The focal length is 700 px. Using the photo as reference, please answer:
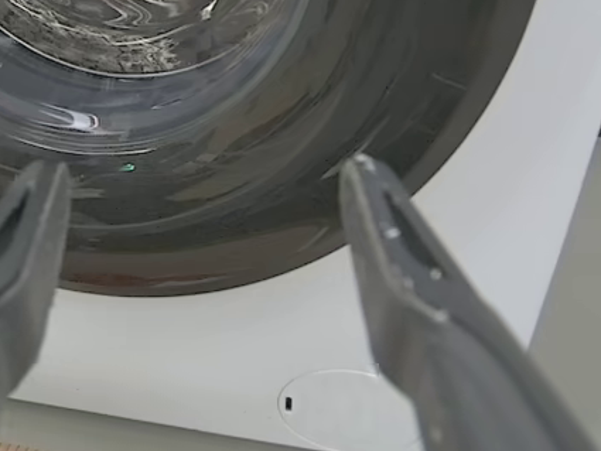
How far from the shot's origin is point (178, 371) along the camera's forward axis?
57.2 cm

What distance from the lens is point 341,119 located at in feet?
1.214

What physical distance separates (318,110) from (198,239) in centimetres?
11.4

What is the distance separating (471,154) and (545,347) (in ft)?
1.383

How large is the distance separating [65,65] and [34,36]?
0.093ft

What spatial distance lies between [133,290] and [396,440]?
26.5cm

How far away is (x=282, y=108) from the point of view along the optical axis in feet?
1.257

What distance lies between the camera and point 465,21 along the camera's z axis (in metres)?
0.324

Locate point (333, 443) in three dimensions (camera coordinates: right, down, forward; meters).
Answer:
(0.023, 0.178, 0.609)

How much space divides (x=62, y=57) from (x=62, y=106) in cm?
3.4

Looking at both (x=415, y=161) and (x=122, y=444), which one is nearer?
(x=415, y=161)

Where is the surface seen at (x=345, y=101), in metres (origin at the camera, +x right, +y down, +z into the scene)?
(0.023, -0.065, 0.364)

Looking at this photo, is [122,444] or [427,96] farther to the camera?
[122,444]

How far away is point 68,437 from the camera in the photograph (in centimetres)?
64.2

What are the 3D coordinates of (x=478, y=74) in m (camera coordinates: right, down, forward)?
(0.082, -0.072, 0.335)

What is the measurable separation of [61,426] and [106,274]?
0.904ft

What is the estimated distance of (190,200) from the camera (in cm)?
41.9

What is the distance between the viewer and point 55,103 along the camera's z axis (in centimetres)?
43.3

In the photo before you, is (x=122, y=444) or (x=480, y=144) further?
(x=122, y=444)

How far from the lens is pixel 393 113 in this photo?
35.9 cm

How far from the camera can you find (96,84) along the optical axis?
1.435 feet
